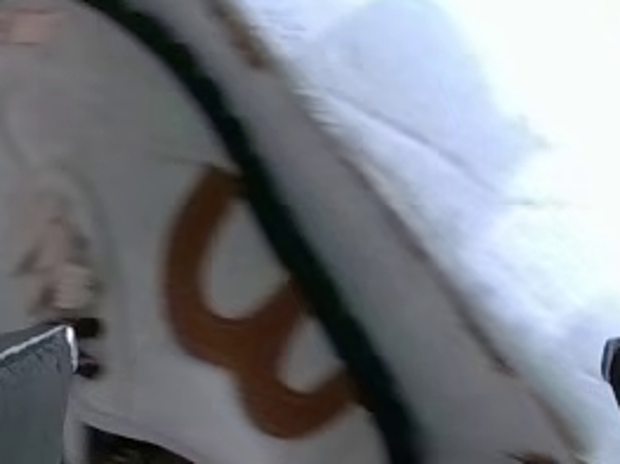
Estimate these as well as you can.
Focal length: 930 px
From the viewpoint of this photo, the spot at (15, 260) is 0.202 meters away.
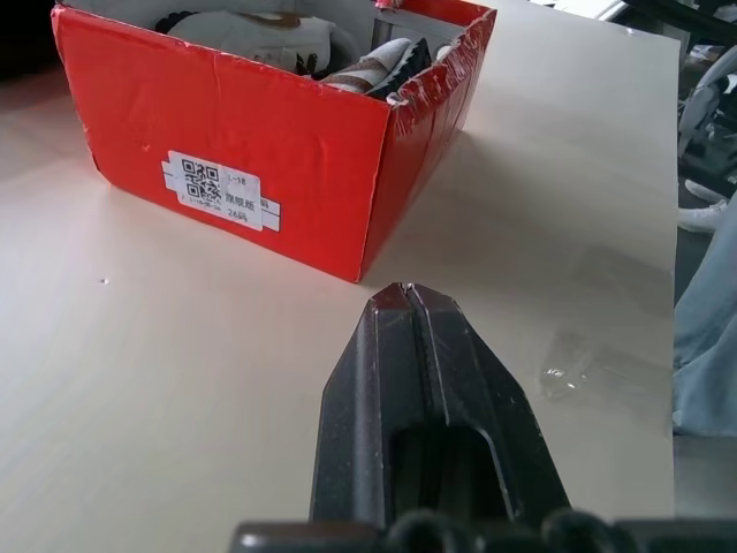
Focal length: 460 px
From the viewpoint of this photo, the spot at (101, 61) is 0.188 meters away.
